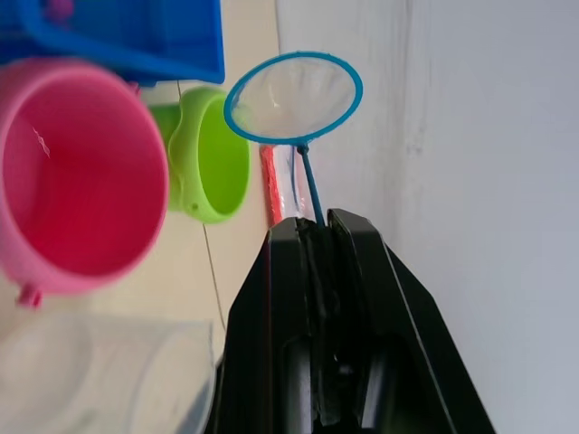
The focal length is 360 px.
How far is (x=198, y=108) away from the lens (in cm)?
28.4

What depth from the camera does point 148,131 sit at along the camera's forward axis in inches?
8.65

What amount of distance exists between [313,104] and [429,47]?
1.928ft

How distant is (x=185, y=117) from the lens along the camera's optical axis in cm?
28.2

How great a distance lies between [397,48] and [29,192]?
0.656 metres

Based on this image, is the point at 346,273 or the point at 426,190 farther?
the point at 426,190

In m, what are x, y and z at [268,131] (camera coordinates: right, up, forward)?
(-0.012, 0.044, 0.191)

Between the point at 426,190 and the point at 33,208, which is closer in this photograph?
the point at 33,208

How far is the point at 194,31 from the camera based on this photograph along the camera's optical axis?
329 millimetres

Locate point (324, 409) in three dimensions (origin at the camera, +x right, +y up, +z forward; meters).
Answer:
(0.006, -0.037, 0.066)

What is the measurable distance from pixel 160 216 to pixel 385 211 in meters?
0.641

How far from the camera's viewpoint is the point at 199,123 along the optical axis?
0.921 ft

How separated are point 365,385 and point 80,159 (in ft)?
0.785

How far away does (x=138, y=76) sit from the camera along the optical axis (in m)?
0.245

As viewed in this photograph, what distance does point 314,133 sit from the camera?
183mm

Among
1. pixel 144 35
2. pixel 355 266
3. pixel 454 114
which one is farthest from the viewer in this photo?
pixel 454 114

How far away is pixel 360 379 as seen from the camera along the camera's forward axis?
0.063 m
